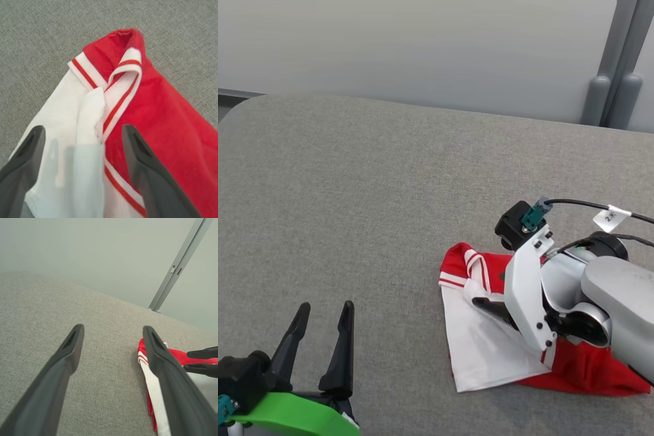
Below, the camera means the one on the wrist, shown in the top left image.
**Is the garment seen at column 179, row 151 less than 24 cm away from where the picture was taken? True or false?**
true

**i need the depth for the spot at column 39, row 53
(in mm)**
around 158 mm

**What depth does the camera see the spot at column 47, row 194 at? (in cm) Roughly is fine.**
around 13 cm

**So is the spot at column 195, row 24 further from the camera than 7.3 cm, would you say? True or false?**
true

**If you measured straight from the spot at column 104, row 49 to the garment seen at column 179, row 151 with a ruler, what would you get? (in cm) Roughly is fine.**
around 9 cm

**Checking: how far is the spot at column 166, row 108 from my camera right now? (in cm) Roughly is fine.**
around 15 cm

